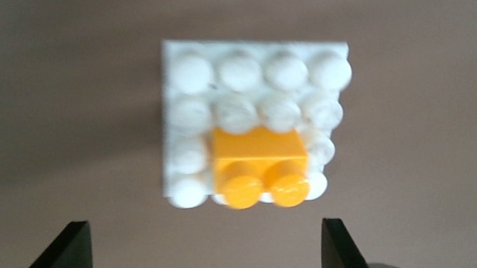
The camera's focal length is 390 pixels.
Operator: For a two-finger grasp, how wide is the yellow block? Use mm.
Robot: 61
